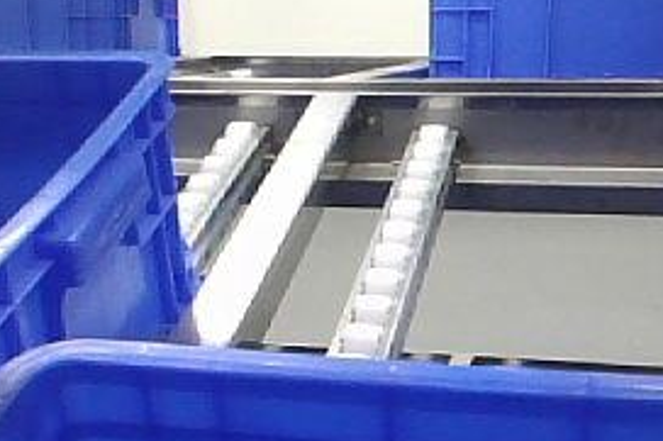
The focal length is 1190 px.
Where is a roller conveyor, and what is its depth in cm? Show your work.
Pixel: (391, 237)
Edges: (376, 228), (433, 250)
Apparent span = sqrt((433 - 376)^2 + (250 - 228)^2) = 61 px
True span: about 4.4 cm
Distance from the camera = focal length * true span / apparent span = 1190 * 4.4 / 61 = 85.8 cm
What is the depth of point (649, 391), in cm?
39.2
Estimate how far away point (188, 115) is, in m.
1.034
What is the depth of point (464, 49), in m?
1.272
